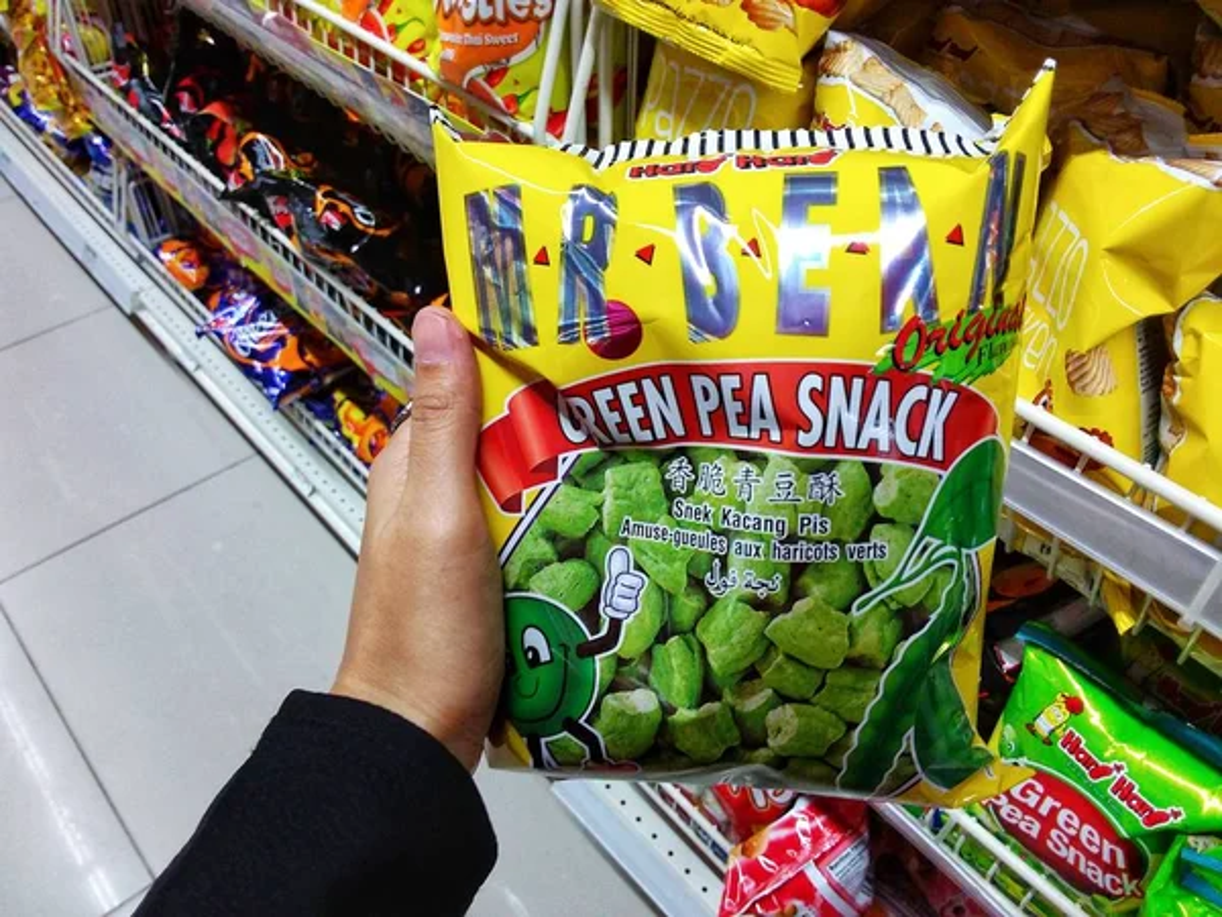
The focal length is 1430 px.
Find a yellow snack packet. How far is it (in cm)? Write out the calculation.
Pixel: (746, 447)
Edge pixels: (740, 135), (764, 783)
Apparent size = √((764 − 740)² + (783 − 135)²) = 648 px
Physical size ≈ 19.0 cm
Depth = focal length × physical size / apparent size = 1430 × 19.0 / 648 = 41.9 cm
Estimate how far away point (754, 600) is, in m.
0.422
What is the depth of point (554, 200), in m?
0.415
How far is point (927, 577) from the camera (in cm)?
42.1
